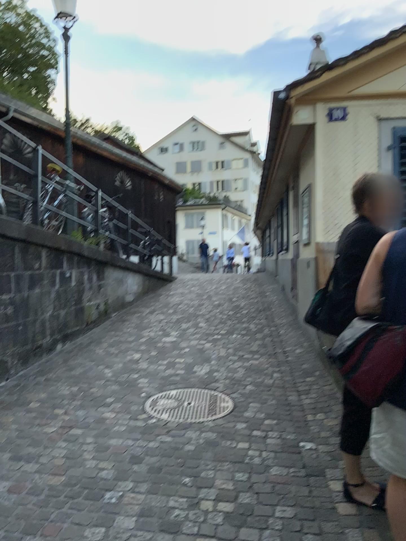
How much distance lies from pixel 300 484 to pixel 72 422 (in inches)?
67.3

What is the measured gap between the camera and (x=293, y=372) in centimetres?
455

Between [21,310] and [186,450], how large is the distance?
101 inches

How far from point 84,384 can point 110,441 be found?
125 cm

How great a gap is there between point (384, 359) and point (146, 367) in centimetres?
341

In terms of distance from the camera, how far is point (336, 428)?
10.5 ft

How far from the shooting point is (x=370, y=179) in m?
2.23

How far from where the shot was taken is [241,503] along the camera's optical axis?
2.32 meters

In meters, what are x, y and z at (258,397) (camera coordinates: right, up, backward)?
(0.48, -1.14, -3.86)

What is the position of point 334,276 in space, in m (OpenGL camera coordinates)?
(0.67, -0.06, -2.28)

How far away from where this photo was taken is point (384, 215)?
2217mm

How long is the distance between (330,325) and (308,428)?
1.22 metres

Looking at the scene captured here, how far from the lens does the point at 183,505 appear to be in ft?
7.54

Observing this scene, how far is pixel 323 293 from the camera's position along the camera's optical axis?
234 centimetres

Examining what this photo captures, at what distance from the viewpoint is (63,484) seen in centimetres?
248

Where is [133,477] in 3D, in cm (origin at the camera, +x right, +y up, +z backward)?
(-39, -121, -256)

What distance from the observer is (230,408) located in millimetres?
3617
